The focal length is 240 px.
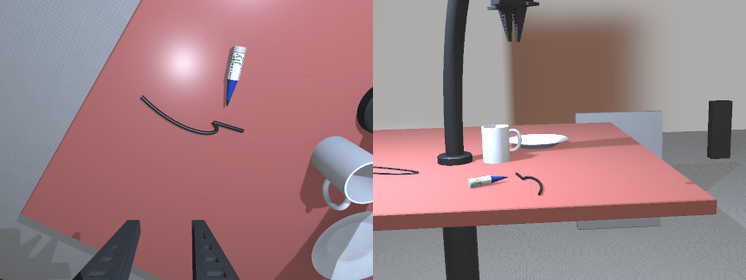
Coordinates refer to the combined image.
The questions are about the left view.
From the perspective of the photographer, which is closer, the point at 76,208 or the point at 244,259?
the point at 76,208

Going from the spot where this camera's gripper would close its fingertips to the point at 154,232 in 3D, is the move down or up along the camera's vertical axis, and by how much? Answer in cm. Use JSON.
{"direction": "down", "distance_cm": 14.8}

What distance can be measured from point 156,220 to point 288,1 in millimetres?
422

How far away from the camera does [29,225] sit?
1.291m

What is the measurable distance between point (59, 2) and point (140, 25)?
0.777 metres

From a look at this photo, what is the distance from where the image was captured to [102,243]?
48.5 centimetres

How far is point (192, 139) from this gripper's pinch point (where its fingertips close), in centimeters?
30.6

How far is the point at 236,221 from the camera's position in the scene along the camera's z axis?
47.4cm

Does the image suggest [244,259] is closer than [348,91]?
No

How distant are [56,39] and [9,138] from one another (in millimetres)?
512

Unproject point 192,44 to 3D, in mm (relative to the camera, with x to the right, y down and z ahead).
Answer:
(8, -137, 346)

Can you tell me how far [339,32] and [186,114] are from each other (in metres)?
0.252

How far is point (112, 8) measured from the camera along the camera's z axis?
0.907m

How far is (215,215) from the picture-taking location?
1.531 feet

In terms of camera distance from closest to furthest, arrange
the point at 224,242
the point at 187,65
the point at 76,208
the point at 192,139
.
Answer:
the point at 187,65
the point at 192,139
the point at 76,208
the point at 224,242

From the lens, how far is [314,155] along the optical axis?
41.5 cm

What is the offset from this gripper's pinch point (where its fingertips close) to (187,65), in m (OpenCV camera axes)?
(0.011, -0.147, 0.256)

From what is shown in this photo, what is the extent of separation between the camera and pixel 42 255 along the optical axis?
137.5cm

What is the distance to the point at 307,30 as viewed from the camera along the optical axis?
343 mm

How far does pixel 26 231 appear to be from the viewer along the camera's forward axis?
1.304 metres

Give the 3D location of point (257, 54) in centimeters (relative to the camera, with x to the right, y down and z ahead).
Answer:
(10.4, -12.6, 35.4)

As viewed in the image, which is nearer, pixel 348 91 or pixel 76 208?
pixel 348 91

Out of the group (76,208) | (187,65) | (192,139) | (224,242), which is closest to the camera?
(187,65)

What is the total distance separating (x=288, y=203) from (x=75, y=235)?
0.421 m

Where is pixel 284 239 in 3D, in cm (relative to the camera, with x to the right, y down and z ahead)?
(20.3, 20.4, 49.5)

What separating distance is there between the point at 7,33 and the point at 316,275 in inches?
50.40

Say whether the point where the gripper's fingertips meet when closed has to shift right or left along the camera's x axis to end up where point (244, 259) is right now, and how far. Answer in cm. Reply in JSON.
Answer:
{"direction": "right", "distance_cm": 13.3}
